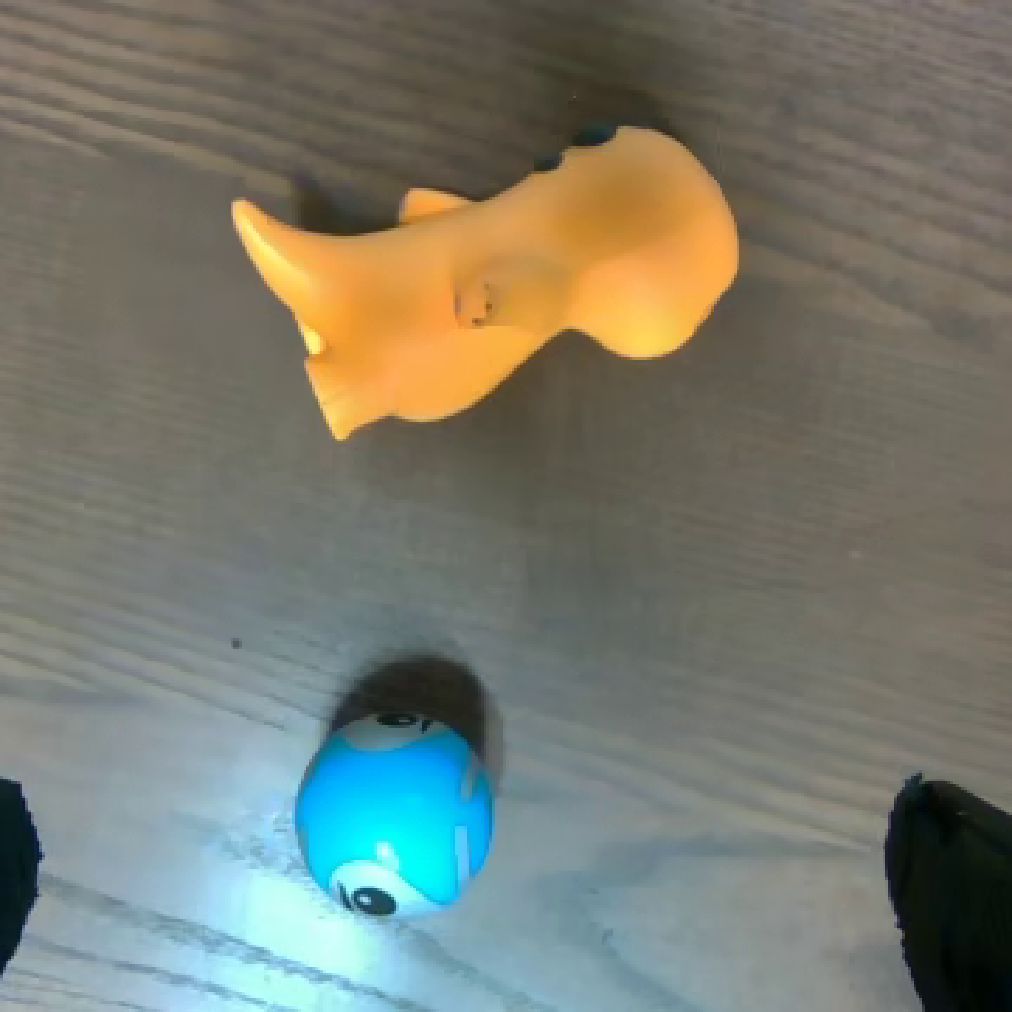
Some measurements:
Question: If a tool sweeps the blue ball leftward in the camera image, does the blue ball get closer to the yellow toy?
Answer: no

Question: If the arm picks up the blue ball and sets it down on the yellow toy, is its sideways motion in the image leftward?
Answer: no

